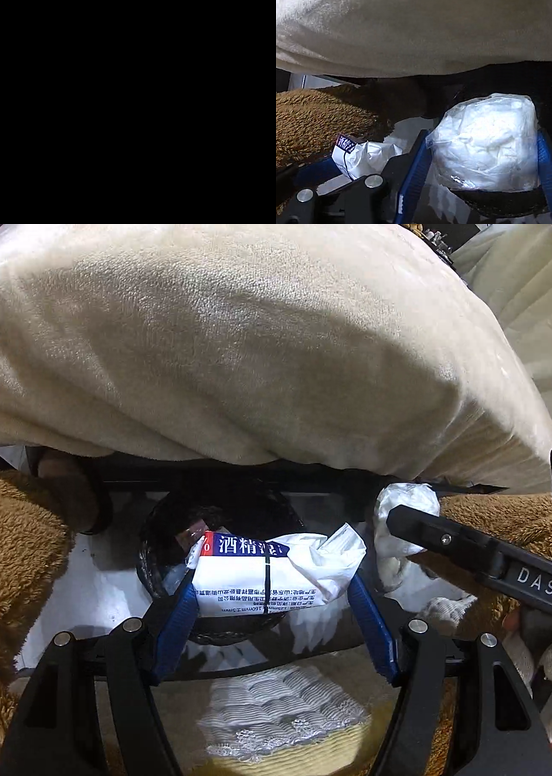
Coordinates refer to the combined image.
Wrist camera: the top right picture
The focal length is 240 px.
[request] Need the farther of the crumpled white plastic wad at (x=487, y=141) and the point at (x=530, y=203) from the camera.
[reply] The point at (x=530, y=203) is farther.
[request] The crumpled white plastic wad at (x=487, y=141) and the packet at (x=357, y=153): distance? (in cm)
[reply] Looks like 9.9 cm.
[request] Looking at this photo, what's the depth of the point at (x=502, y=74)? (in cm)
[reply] The point at (x=502, y=74) sits about 37.9 cm away.
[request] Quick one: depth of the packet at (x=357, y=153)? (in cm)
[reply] It's about 16.5 cm away.
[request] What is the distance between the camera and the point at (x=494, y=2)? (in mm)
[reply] I'd say 114 mm.
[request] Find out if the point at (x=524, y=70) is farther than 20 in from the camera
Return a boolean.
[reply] false
